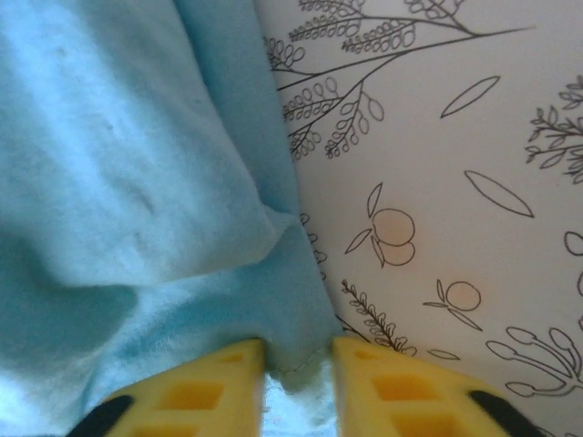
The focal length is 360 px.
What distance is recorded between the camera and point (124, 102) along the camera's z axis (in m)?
0.060

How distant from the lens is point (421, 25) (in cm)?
6.4

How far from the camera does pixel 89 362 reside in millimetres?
82

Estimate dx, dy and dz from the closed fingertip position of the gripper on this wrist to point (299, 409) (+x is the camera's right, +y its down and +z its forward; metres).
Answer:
(0.000, 0.013, -0.004)

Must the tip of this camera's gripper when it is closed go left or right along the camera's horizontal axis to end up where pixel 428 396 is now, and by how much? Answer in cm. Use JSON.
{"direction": "right", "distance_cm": 2.3}

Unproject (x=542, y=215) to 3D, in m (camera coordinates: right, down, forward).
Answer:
(0.044, -0.001, 0.062)

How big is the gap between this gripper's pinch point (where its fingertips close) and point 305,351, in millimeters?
9

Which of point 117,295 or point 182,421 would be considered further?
point 117,295

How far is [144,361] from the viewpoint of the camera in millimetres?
83

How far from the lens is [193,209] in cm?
6.6

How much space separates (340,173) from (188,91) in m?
0.036

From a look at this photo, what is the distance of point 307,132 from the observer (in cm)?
8.3

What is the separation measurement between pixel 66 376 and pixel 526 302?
98 millimetres

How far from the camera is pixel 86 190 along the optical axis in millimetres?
65

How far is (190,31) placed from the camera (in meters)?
0.073

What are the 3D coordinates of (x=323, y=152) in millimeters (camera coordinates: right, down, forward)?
(7, -15, 82)

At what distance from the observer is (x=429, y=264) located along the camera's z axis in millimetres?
76

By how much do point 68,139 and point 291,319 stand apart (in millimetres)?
58

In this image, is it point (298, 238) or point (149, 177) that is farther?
point (298, 238)

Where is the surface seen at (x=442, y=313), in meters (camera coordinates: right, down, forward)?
(0.032, 0.021, 0.077)

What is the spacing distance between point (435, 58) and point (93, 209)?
0.227 ft

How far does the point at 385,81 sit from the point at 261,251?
0.140ft
